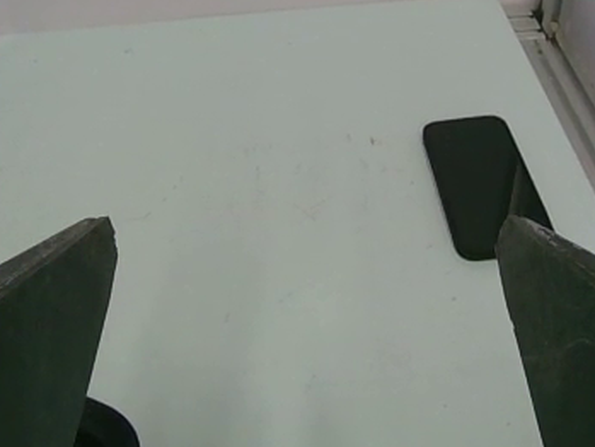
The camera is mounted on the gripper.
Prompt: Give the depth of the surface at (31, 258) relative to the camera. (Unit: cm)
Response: 11.8

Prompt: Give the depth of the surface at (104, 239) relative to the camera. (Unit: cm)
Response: 14.6

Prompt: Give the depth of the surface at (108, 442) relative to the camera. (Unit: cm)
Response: 23.7

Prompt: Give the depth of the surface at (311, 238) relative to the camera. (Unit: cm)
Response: 52.1

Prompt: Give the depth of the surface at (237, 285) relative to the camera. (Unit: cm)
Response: 49.7

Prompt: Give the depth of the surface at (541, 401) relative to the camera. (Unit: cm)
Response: 12.8

